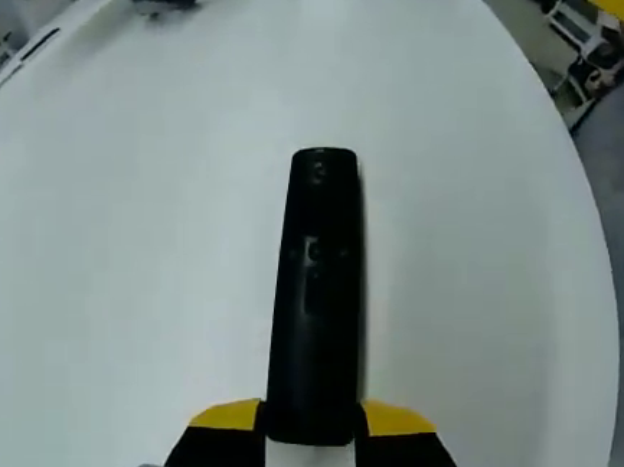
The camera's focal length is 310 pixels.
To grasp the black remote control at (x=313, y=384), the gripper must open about 3.7 centimetres.
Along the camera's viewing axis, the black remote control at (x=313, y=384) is 11.0 centimetres out.
